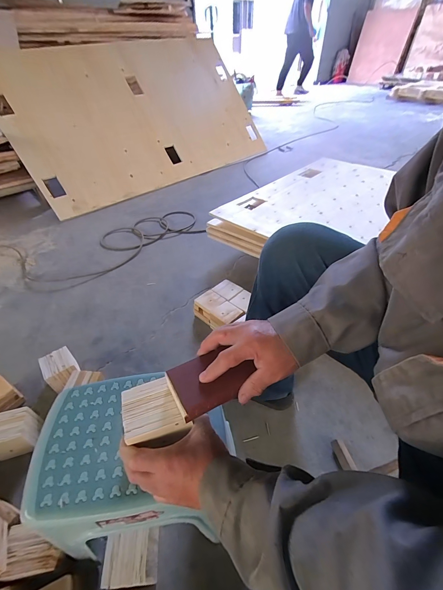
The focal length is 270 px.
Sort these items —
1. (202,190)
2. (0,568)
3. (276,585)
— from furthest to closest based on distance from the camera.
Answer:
(202,190) → (0,568) → (276,585)

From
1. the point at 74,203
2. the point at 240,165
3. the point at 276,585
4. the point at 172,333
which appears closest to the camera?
the point at 276,585

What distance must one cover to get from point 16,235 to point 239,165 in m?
1.823

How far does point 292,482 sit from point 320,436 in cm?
52.8

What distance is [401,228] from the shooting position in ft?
0.829

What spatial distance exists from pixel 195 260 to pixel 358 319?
112.5 centimetres

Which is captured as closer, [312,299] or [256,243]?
[312,299]

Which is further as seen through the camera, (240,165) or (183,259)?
(240,165)

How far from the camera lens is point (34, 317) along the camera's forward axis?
1077mm

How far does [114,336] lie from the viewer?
3.268 ft

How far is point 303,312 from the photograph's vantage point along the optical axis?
35.7 cm

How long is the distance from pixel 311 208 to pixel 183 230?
2.377ft

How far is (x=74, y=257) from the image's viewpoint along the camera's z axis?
142.5 cm

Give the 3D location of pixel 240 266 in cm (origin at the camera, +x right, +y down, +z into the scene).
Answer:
(9.4, -14.1, 132.5)

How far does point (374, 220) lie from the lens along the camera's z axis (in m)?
1.188

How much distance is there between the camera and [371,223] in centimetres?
116.7

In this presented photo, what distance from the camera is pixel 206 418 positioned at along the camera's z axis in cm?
39.0

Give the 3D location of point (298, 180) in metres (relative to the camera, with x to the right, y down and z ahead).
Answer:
(0.453, -0.666, 1.592)

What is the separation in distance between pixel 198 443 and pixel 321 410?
544 mm

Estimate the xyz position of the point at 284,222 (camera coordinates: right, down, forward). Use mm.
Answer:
(280, -324, 1209)

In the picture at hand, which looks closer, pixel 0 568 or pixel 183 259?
pixel 0 568

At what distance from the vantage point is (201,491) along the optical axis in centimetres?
31.9

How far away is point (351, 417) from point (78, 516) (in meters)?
0.692
